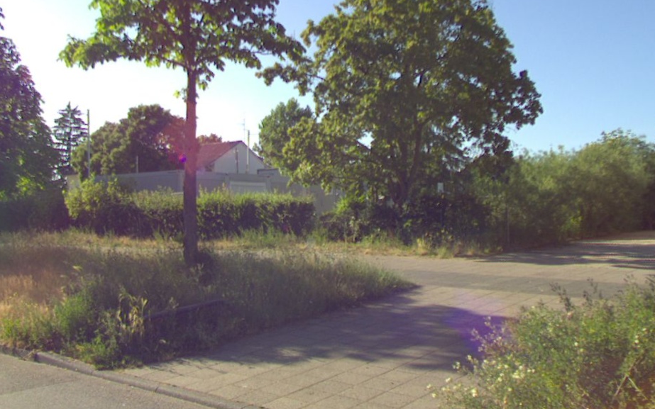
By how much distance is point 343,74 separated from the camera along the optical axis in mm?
16660

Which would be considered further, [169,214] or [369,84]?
[169,214]

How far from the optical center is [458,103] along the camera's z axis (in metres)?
16.1

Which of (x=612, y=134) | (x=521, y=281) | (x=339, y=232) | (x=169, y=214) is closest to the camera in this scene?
(x=521, y=281)

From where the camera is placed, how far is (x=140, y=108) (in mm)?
50935

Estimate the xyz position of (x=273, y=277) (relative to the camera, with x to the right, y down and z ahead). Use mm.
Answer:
(-754, 973, 9701)

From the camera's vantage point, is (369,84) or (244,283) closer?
(244,283)

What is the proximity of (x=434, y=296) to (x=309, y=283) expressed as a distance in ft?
6.45

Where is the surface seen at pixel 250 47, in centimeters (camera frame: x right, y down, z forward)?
(-115, -226, 1038)

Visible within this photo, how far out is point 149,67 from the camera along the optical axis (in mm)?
10280

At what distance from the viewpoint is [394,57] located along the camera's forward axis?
642 inches

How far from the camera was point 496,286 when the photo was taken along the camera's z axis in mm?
11536

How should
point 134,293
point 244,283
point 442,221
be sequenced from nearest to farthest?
point 134,293, point 244,283, point 442,221

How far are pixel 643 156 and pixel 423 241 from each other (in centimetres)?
1495

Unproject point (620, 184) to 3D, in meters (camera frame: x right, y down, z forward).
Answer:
(8.79, -0.59, 22.65)

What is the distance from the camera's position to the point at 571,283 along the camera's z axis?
11.7 metres

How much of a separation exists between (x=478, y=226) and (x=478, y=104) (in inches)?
116

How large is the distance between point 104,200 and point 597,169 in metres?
16.8

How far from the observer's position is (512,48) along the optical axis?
67.2 feet

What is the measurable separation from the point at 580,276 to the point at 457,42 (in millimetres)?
6565

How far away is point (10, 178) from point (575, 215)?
29620 mm

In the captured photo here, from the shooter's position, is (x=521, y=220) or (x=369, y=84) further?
(x=521, y=220)

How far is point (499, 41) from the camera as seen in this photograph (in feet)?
54.0
